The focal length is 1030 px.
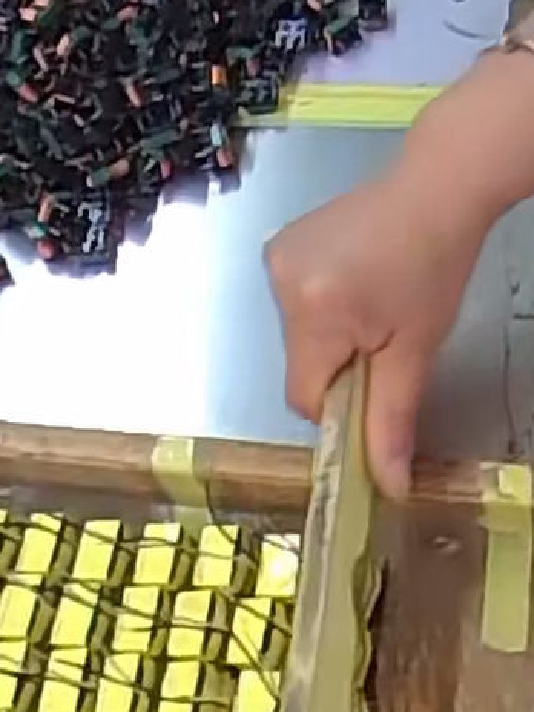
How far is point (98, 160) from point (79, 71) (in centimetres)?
5.3

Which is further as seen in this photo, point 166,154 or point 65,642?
point 166,154

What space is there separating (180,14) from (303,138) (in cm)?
9.0

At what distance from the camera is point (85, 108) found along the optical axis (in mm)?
507

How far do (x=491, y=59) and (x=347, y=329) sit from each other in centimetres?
12.1

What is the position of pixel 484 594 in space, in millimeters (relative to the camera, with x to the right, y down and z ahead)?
(80, 87, 385)

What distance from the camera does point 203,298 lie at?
540mm

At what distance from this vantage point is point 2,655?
37.7 cm

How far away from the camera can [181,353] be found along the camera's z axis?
537 millimetres

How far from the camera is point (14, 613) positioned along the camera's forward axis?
15.13 inches

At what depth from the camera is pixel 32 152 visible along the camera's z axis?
505 millimetres

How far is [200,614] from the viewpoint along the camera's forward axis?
37.6cm

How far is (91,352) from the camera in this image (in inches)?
20.76

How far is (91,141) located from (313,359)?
207mm

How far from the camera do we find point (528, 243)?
1.530 ft

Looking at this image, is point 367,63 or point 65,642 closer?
point 65,642

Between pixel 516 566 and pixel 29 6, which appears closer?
pixel 516 566

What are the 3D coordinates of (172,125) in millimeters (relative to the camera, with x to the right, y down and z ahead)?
(-47, -115, 504)

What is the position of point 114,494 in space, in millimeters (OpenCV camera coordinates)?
(-61, 55, 424)

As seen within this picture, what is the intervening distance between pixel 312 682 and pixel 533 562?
0.366ft

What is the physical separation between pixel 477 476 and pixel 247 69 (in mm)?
270
